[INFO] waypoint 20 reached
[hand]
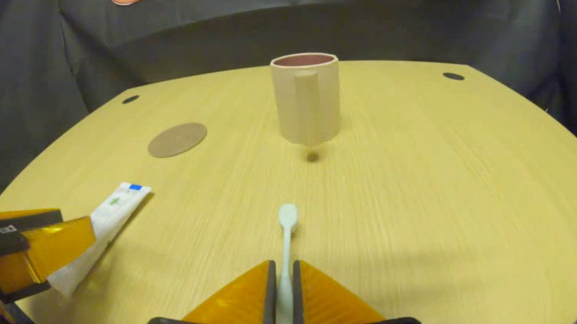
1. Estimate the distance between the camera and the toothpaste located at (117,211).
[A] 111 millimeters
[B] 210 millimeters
B
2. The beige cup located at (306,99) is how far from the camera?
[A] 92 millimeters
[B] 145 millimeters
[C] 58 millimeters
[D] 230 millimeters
D
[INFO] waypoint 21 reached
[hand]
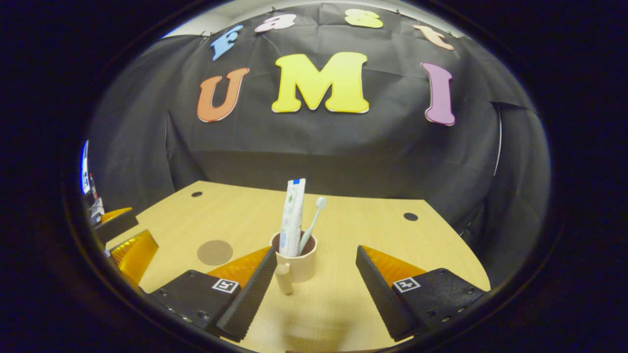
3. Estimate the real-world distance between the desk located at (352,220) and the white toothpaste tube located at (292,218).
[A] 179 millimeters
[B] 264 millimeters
B
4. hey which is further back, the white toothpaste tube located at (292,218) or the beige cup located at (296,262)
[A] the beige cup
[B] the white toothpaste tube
B
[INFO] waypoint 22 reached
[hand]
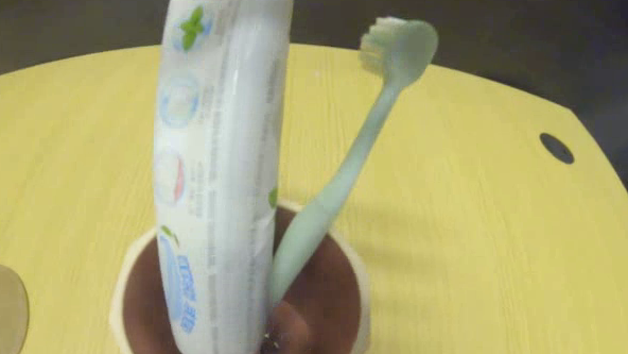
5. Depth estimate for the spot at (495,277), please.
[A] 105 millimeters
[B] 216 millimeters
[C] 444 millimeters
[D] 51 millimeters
B
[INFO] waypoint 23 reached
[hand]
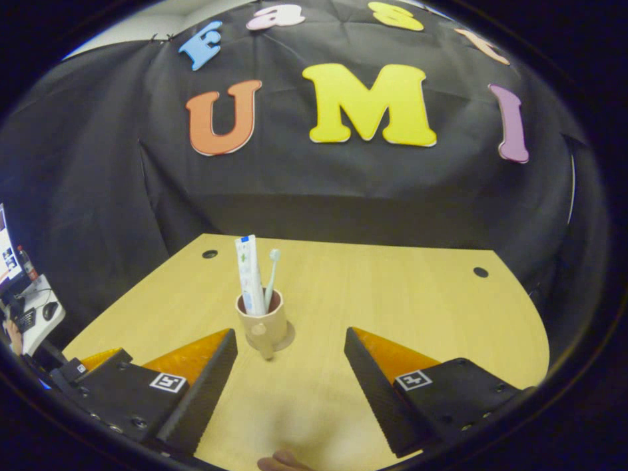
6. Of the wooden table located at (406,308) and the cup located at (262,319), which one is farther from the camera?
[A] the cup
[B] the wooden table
B
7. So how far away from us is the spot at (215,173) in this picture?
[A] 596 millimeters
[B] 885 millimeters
A
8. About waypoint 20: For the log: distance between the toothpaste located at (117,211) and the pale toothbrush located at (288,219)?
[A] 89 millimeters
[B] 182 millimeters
B
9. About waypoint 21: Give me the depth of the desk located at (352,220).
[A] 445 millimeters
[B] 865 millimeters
A
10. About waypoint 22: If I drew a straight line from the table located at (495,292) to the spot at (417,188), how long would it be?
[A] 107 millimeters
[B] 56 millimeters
A
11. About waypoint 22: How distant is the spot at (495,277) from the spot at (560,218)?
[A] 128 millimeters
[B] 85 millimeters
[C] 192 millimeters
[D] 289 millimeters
A
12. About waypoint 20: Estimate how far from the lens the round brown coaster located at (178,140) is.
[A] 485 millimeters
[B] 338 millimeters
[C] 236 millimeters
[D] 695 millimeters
B
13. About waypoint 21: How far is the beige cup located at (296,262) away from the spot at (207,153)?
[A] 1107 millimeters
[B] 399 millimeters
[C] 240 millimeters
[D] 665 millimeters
D
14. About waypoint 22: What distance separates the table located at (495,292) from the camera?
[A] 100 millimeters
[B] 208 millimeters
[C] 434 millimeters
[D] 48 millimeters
B
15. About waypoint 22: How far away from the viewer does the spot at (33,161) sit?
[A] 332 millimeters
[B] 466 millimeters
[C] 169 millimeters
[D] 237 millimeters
D
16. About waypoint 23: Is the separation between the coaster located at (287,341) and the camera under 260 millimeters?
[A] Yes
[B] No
B
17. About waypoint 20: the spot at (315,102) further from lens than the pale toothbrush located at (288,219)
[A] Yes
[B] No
A
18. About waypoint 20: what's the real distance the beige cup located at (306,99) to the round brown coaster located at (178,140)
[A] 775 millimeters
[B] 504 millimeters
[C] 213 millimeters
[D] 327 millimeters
C
